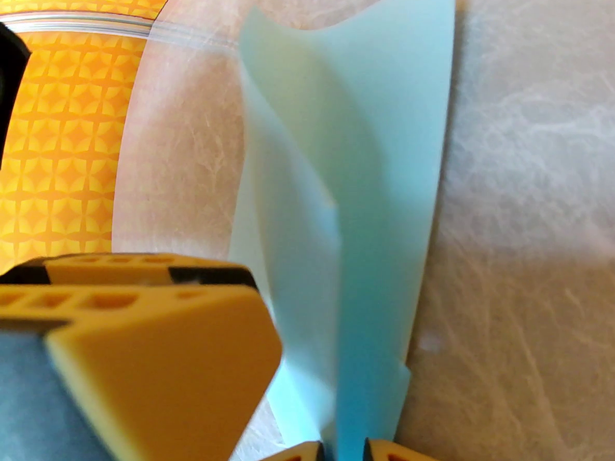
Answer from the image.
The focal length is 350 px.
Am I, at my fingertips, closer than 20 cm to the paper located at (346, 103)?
Yes.
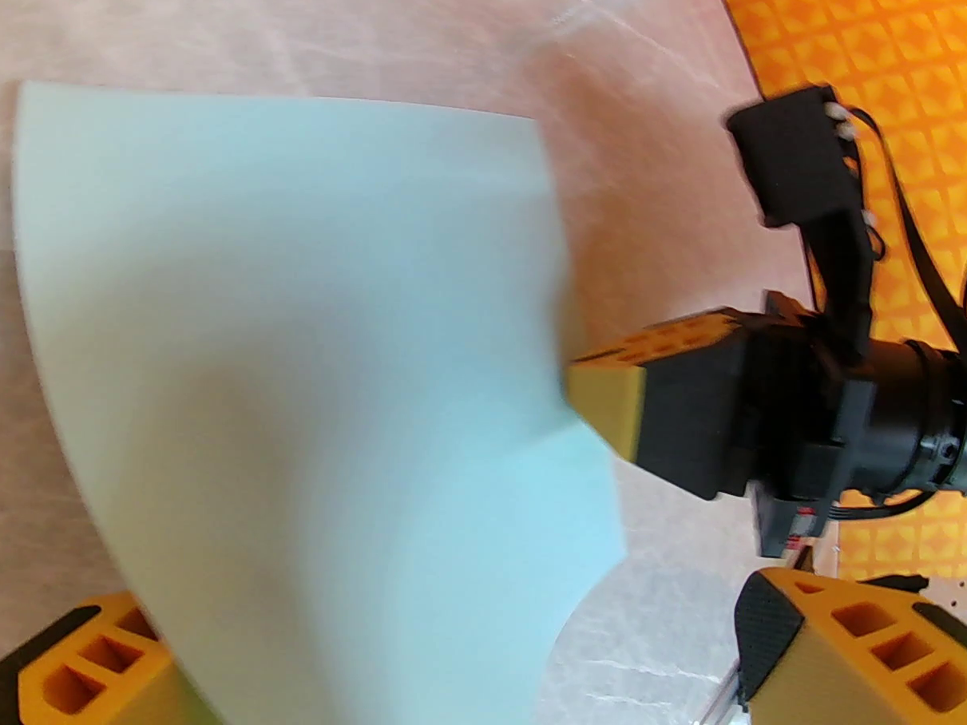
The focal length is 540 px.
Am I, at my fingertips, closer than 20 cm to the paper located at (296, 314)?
Yes.
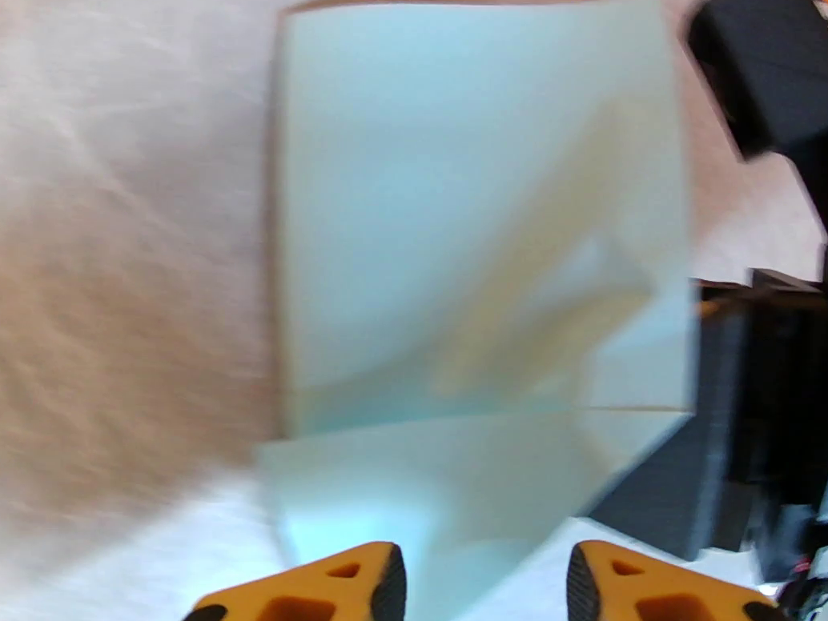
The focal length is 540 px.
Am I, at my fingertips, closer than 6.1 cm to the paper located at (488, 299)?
No.
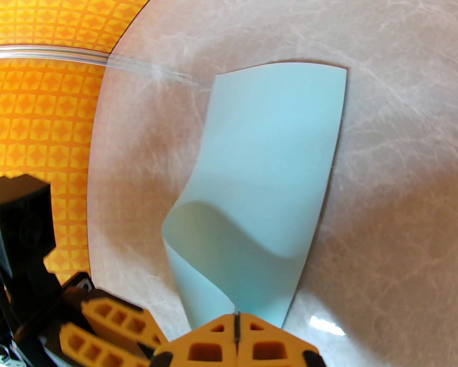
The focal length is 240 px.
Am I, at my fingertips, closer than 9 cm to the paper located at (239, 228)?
Yes.
